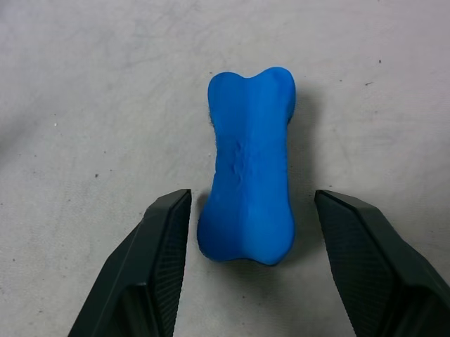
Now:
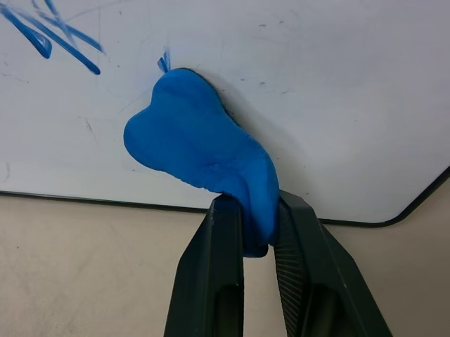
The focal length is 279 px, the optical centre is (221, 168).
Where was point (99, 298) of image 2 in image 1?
[209, 16]
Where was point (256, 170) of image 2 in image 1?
moved
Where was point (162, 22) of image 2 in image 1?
out of view
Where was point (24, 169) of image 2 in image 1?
out of view
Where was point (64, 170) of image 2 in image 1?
out of view
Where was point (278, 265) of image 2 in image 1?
on the gripper
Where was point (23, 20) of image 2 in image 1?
out of view
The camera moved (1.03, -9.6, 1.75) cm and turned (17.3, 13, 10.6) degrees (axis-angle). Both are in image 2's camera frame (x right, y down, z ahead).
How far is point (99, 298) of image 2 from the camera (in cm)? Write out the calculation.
Match in image 1: (209, 16)
Lens distortion: small
With the camera's turn undone = (209, 16) rotated by (-17.3, -13, -10.6) degrees = (129, 118)
Disparity in y = 118 − 298 = -180 px
Pixels from centre = 118 − 168 = -50 px
Depth = (focal length × move down − pixels from centre × move ahead) / disparity = (279 × (-9.6) − (-50) × 1.75) / (-180) = (-2678.4 − (-87.5)) / (-180) = -2590.9 / (-180) = 14.4 cm
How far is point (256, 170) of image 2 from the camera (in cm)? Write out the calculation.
Match in image 1: it moved, so can't triangulate
Depth by eye ≈ 9.1 cm
